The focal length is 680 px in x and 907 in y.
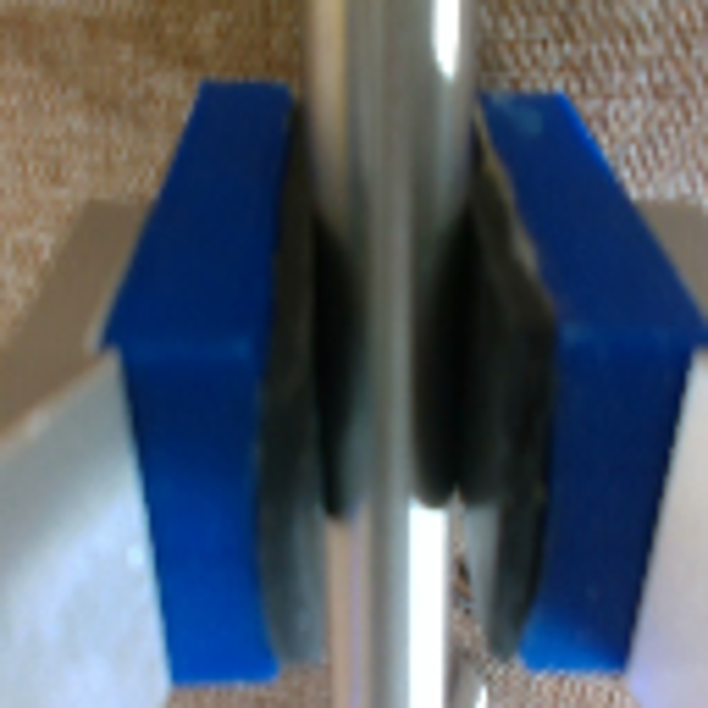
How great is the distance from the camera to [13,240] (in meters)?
0.507

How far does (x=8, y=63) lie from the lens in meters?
0.477

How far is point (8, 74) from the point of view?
1.569 feet
